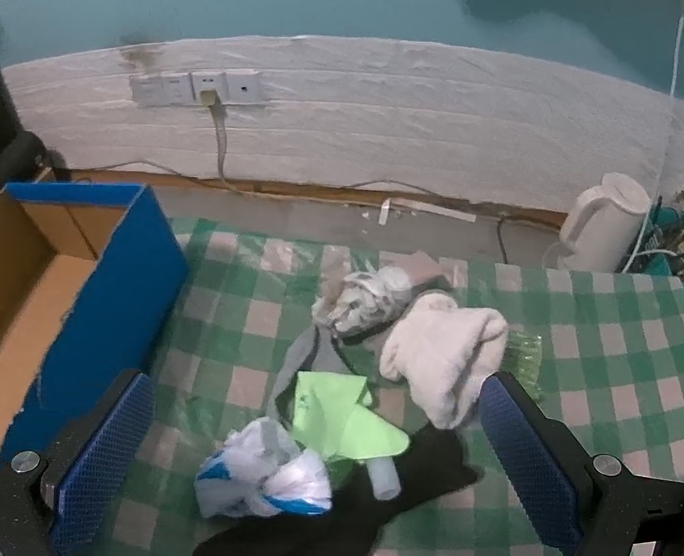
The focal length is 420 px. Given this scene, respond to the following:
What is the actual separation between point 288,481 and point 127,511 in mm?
138

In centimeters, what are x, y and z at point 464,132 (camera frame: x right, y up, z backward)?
(27.0, 31.2, -85.0)

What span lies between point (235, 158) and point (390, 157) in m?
0.39

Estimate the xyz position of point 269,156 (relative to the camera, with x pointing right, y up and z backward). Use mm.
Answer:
(-176, 295, -984)

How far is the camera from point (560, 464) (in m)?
0.07

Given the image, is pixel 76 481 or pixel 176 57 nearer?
pixel 76 481

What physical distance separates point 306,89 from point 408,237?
1.335 ft

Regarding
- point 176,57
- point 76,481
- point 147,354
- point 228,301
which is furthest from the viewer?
point 176,57

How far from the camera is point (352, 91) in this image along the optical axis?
820mm

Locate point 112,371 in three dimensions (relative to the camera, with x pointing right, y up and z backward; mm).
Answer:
(-180, -76, -293)

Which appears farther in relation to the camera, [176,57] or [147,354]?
[176,57]

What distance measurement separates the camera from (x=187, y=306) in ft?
1.24

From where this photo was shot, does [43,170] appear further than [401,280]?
Yes

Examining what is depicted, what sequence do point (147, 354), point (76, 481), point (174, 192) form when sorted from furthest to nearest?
point (174, 192) > point (147, 354) > point (76, 481)

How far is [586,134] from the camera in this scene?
77.7 cm

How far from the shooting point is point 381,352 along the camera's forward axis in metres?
0.37

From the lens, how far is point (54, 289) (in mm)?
402

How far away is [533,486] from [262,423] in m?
0.20

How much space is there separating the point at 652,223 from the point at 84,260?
115.9 cm

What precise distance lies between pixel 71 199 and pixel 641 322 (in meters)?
0.61

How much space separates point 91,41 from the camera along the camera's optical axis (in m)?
0.76

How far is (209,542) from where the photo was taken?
0.782ft

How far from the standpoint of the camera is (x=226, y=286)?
0.40 meters
